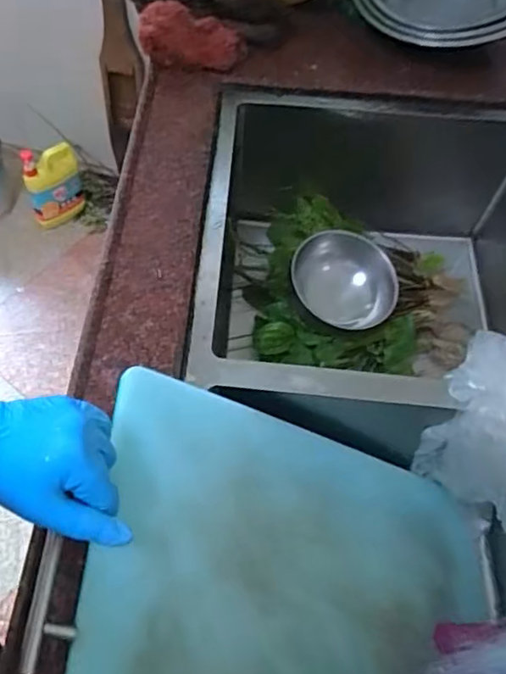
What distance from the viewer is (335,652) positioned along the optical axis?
0.487 m

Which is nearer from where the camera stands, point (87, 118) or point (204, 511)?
point (204, 511)

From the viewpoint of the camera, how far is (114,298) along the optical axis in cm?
57.3

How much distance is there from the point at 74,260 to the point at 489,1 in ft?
3.632

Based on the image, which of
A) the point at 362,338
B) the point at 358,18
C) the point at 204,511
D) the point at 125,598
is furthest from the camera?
the point at 358,18

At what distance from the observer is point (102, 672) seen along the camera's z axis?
0.373 m

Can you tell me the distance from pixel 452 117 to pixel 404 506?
1.592ft

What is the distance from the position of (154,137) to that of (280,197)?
0.768 ft

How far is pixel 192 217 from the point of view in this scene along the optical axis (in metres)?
0.646

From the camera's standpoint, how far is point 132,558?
1.383ft

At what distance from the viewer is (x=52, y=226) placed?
1.647 meters

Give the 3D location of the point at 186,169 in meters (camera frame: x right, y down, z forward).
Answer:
(-0.078, -0.190, 0.682)

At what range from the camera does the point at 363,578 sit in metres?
0.534

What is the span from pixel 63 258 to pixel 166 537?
4.183 feet

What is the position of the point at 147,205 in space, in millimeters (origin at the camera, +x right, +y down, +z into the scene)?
(-117, -143, 646)

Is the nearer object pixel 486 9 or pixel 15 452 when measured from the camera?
pixel 15 452

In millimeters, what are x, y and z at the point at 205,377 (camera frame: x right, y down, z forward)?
(-45, 38, 549)

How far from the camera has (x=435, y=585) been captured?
58.2 cm

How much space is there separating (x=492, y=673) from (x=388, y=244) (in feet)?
2.039

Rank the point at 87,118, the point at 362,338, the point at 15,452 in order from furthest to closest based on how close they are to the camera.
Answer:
the point at 87,118, the point at 362,338, the point at 15,452

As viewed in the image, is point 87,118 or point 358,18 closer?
point 358,18

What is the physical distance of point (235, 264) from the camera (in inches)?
34.31

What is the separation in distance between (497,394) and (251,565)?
0.258 m
